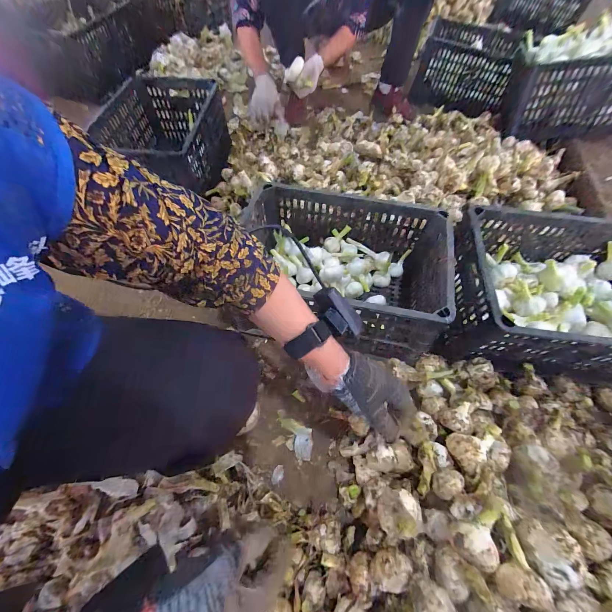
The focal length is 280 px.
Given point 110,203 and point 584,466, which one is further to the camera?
point 584,466

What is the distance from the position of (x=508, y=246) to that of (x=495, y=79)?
1006mm

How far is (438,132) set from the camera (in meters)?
0.94

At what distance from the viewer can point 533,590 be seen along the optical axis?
31.0cm

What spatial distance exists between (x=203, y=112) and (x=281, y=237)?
25.81 inches

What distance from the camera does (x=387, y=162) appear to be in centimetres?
77.7

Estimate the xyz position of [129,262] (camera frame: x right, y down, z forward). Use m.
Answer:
(-0.143, -0.035, 0.223)

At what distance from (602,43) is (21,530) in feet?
6.29

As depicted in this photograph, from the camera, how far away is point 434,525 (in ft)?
1.33

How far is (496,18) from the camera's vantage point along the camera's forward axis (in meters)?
1.58

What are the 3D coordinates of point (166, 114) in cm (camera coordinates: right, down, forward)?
(-51.1, -70.2, 101.1)

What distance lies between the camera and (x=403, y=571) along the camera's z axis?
1.198 feet

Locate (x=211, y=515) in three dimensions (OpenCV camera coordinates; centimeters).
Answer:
(-16.9, 37.4, 49.1)

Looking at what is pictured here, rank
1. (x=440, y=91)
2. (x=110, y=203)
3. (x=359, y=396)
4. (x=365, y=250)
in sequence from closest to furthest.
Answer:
(x=110, y=203), (x=359, y=396), (x=365, y=250), (x=440, y=91)

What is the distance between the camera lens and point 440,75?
3.962ft

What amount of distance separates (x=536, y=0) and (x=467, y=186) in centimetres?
166.8

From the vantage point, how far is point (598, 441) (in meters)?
0.55

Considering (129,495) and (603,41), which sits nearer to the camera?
(129,495)

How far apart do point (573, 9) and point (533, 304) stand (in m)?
2.00

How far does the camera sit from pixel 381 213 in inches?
25.13

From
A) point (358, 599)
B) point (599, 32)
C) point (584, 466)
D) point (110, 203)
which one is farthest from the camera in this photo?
point (599, 32)

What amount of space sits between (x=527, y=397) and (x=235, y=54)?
6.112ft

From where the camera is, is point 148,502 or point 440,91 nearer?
point 148,502
